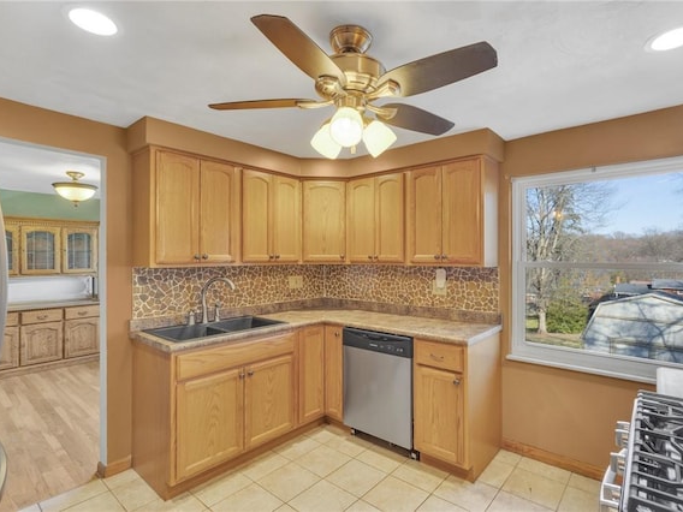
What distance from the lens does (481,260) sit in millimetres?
2609

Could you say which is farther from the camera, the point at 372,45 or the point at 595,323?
the point at 595,323

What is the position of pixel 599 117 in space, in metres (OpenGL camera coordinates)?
(1.61, 0.86, -2.26)

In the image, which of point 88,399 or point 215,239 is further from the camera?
point 88,399

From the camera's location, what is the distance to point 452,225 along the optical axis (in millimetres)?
2746

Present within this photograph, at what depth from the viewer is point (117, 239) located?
2.56 meters

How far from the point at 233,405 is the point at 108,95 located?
1984 mm

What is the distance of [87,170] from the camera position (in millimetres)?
3846

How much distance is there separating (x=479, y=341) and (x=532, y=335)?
0.57 metres

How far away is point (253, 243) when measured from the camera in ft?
9.97

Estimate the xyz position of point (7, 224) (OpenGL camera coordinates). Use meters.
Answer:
(-4.21, 0.40, -4.96)

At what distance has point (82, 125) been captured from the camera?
244 cm

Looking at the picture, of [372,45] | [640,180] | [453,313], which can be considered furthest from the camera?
[453,313]

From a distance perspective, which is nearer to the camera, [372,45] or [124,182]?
[372,45]

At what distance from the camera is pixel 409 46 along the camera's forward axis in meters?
1.53

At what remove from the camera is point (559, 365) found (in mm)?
2510

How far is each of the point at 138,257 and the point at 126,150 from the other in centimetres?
74

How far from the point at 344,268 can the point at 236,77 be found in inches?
89.5

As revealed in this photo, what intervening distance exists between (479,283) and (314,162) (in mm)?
1768

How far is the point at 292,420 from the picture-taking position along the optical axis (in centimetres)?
289

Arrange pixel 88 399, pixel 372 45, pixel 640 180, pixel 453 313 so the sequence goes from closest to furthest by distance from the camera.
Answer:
1. pixel 372 45
2. pixel 640 180
3. pixel 453 313
4. pixel 88 399

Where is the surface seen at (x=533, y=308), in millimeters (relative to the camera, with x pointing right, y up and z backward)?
(1433, -390, -2735)

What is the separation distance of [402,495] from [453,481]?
37cm
